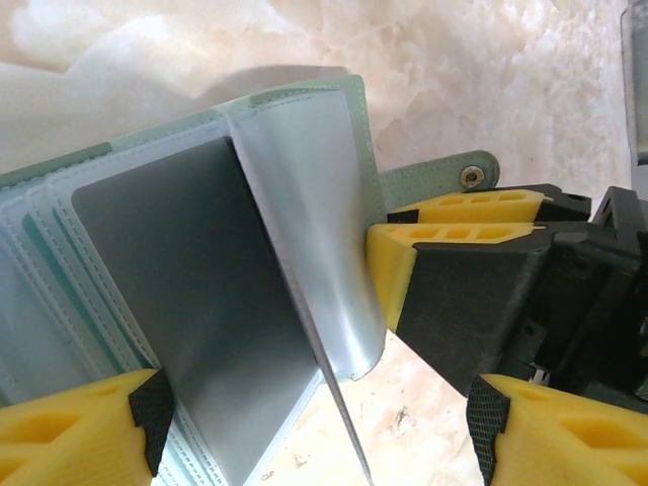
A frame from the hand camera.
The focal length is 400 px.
Operator: Need the farther of the spot at pixel <477, 212> and the spot at pixel <409, 412> from the camera.
Robot: the spot at pixel <409, 412>
Operator: Does the spot at pixel <245, 309> fall at a range of less than 0.28 m from the camera? Reply YES or NO.
Robot: YES
Operator: What's the distance to the spot at pixel <480, 232> from the camera position?
Robot: 0.129 m
Operator: Camera-to-spot at pixel <527, 195> range?
Robot: 0.153 m
Operator: does the camera sit more than 0.2 m from the spot at pixel <53, 87>
Reply YES or NO.
Robot: NO
Operator: Please give distance of the spot at pixel <480, 232> from the spot at pixel <53, 87>.
Robot: 0.127 m
Operator: The spot at pixel <477, 212> and the spot at pixel <39, 343>: distance?
Robot: 0.146 m
